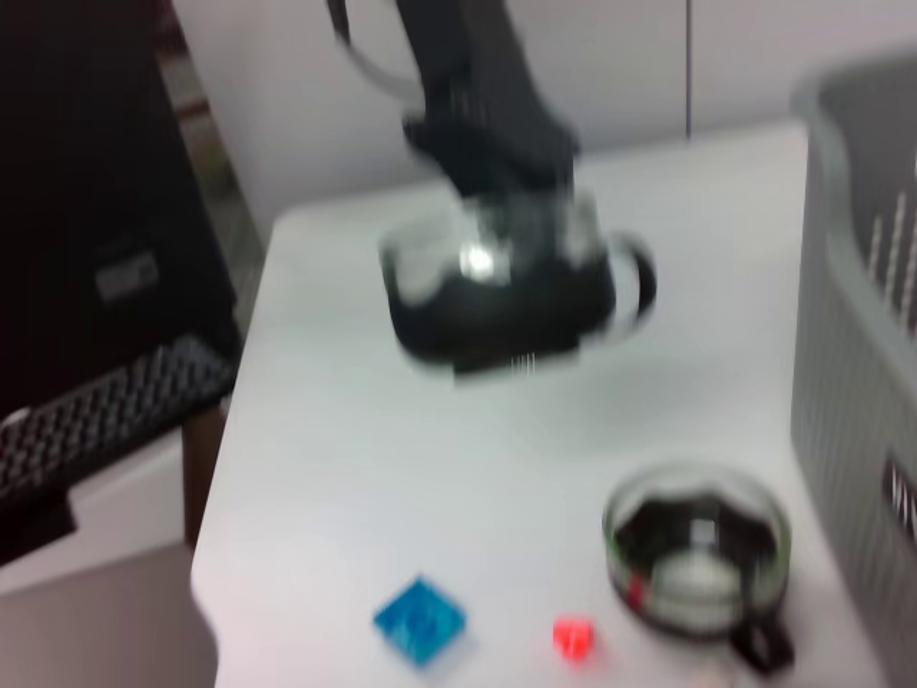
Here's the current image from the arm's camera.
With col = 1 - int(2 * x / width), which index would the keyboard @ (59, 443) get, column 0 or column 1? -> Column 1.
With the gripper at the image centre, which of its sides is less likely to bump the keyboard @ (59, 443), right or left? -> Right.
